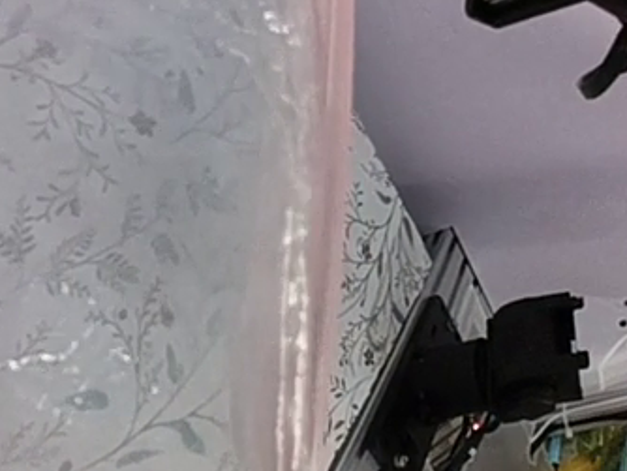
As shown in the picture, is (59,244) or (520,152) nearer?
(59,244)

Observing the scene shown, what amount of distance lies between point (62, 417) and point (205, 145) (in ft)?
0.668

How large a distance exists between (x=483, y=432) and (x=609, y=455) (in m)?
0.284

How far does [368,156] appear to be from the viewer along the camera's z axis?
1.947ft

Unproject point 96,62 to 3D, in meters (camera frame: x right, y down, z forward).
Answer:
(-0.126, -0.100, 0.349)

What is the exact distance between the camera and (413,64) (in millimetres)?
617

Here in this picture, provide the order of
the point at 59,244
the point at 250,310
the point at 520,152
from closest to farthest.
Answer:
1. the point at 59,244
2. the point at 250,310
3. the point at 520,152

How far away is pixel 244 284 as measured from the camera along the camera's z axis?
0.403 m

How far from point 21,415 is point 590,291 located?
65.1cm

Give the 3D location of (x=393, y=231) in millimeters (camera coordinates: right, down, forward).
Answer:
(74, -3, 593)

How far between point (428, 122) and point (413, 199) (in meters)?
0.095

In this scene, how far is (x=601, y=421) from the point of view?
0.725m

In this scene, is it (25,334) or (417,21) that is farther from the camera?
(417,21)

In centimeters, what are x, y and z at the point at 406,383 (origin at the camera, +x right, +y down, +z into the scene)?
(7.6, 12.2, 51.3)

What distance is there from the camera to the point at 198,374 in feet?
1.148

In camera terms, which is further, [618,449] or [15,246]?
[618,449]

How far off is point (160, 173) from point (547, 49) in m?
0.393

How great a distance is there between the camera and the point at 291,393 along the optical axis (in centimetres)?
9.5

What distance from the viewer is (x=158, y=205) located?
1.188 ft

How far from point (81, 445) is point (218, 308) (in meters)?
0.127

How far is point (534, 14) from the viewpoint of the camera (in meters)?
0.194

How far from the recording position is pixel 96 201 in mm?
324

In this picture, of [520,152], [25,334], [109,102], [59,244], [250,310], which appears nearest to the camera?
[25,334]
